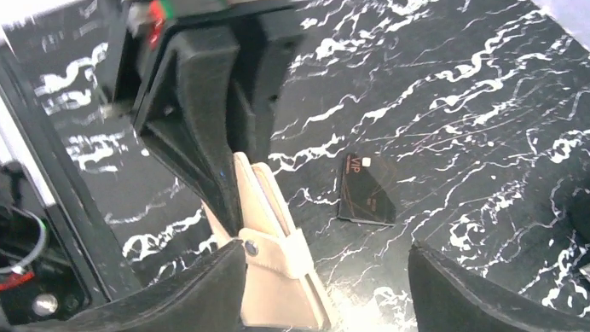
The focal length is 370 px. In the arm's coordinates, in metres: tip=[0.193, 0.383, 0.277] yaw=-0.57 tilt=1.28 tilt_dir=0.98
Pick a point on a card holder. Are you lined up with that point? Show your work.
Card holder: pixel (277, 272)
Going straight down, the gripper lands at: (318, 275)
Gap right in the image ≈ -0.022 m
Gap up in the image ≈ 0.003 m
Image right, in the arm's axes = (cos(yaw), sin(yaw)) = (cos(-0.57), sin(-0.57)) = (0.842, -0.540)
Image up, in the arm's axes = (-sin(yaw), cos(yaw)) = (0.540, 0.842)
Move = gap right × image right + gap up × image up = -0.022 × (0.842, -0.540) + 0.003 × (0.540, 0.842) = (-0.017, 0.014) m
New position = tip + move = (0.193, 0.383) + (-0.017, 0.014) = (0.176, 0.397) m
Distance to move = √((-0.017)² + 0.014²) = 0.022 m
Lined up (within 0.02 m)? 0.022 ≥ 0.02, so no
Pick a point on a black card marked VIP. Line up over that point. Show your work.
Black card marked VIP: pixel (367, 190)
Going straight down, the gripper lands at: (318, 275)
Gap right in the image ≈ 0.067 m
Gap up in the image ≈ 0.142 m
Image right, in the arm's axes = (cos(yaw), sin(yaw)) = (cos(-0.57), sin(-0.57)) = (0.842, -0.540)
Image up, in the arm's axes = (-sin(yaw), cos(yaw)) = (0.540, 0.842)
Move = gap right × image right + gap up × image up = 0.067 × (0.842, -0.540) + 0.142 × (0.540, 0.842) = (0.133, 0.083) m
New position = tip + move = (0.193, 0.383) + (0.133, 0.083) = (0.326, 0.466) m
Distance to move = √(0.133² + 0.083²) = 0.157 m
Lined up already (within 0.02 m)? 0.157 ≥ 0.02, so no
